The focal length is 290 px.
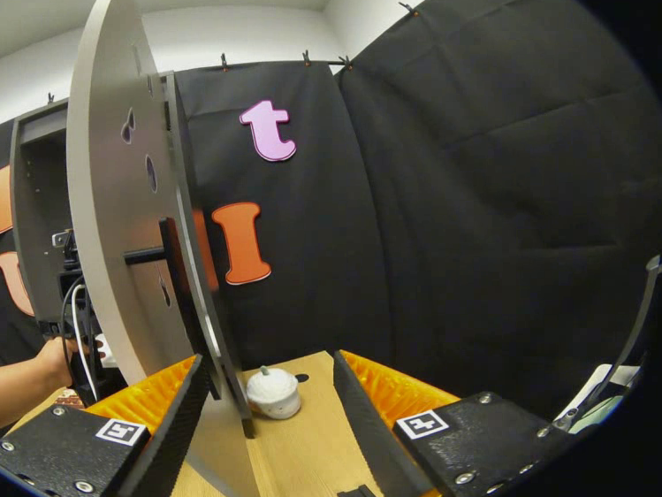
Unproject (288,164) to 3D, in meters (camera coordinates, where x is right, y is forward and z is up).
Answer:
(-0.141, 0.944, 0.333)

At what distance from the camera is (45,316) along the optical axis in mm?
322

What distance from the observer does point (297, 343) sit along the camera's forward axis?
993mm

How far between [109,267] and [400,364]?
1319 mm

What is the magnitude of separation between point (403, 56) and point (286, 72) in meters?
0.491

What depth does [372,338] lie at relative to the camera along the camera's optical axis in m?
1.141

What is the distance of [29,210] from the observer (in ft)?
1.033

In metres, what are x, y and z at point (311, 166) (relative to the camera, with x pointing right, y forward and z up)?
(-0.062, 0.985, 0.335)

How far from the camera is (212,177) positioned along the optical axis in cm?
82.6

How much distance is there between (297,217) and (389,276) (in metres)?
0.499

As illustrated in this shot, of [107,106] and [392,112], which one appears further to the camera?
[392,112]

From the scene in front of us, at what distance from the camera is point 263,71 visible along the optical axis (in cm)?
89.5

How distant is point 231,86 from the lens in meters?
0.837

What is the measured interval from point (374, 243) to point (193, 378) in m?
1.038

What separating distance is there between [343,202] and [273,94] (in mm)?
548

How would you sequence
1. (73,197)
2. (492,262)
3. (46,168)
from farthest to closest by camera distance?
(492,262) → (46,168) → (73,197)

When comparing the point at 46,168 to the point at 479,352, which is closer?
the point at 46,168

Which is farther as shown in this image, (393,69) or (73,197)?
(393,69)

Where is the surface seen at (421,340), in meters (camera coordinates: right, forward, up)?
(0.402, 1.118, -0.438)

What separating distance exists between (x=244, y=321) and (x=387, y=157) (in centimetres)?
90.2

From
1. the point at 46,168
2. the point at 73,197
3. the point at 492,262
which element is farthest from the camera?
the point at 492,262

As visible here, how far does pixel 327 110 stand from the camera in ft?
3.368

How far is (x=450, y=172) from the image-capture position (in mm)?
909
